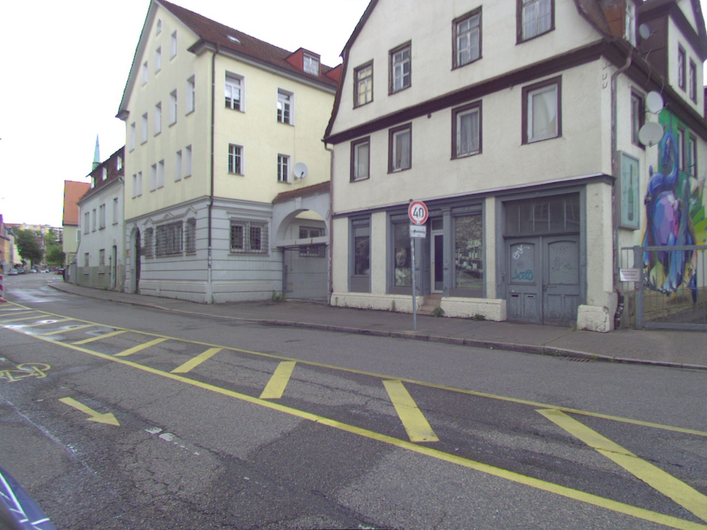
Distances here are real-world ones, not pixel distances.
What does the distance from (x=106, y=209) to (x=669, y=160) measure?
32924 millimetres

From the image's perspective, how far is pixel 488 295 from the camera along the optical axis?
500 inches

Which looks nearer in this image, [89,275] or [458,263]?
[458,263]

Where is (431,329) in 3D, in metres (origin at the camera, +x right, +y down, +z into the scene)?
(1.94, 1.57, 11.03)

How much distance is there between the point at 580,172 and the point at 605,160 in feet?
1.90

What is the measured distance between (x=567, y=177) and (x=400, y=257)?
19.8 feet

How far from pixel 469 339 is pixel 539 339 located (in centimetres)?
145

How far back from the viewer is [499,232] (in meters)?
12.4

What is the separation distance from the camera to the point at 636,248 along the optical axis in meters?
10.8

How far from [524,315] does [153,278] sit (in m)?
19.5

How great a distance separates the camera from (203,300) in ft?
62.4

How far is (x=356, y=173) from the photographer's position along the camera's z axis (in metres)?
17.0

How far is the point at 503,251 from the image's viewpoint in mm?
12431

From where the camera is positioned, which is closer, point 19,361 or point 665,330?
point 19,361

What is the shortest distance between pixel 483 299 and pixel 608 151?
192 inches

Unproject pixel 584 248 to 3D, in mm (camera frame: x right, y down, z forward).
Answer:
(5676, -384, 10832)

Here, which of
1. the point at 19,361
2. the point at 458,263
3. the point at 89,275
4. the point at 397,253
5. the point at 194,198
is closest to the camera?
the point at 19,361

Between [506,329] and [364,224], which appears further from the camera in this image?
[364,224]

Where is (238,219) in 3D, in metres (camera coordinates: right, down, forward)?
(-5.22, -2.00, 19.96)

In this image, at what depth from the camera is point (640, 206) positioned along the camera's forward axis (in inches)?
458

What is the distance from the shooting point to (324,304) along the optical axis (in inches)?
756

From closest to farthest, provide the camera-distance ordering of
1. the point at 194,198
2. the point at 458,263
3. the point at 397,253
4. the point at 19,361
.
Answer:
the point at 19,361
the point at 458,263
the point at 397,253
the point at 194,198

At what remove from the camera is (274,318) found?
14.4 meters
